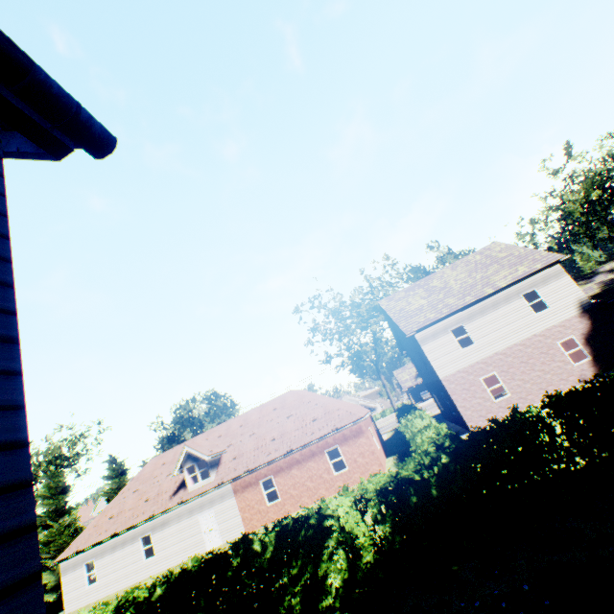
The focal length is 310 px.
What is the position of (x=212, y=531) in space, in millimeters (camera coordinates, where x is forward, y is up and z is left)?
(21031, -15412, 6474)

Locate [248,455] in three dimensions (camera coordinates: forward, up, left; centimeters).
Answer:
(2250, -1086, 425)

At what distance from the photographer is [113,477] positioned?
106ft

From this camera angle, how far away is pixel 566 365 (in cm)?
1838

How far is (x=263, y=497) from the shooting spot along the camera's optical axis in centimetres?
2070

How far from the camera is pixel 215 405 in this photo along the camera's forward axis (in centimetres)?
3775

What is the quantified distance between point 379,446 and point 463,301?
39.8 ft

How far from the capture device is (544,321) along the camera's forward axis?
63.2 ft

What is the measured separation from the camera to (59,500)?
87.1ft

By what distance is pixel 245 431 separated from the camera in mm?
25312

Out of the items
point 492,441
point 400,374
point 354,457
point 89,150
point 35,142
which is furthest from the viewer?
point 400,374

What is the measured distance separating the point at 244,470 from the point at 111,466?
20.3 metres

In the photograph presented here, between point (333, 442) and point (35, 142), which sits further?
point (333, 442)

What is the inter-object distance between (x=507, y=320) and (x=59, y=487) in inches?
1512

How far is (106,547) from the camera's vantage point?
2252 cm

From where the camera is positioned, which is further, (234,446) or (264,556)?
(234,446)

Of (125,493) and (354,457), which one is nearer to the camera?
(354,457)

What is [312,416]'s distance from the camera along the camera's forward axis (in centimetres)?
2269

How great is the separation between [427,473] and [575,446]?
4.01m

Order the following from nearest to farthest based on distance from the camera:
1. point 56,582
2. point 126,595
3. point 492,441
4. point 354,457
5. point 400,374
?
point 492,441 → point 126,595 → point 354,457 → point 56,582 → point 400,374

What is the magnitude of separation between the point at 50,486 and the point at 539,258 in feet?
140

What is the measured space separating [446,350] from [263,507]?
16038mm

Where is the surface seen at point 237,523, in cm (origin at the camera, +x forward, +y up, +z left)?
(2067, -1457, 468)
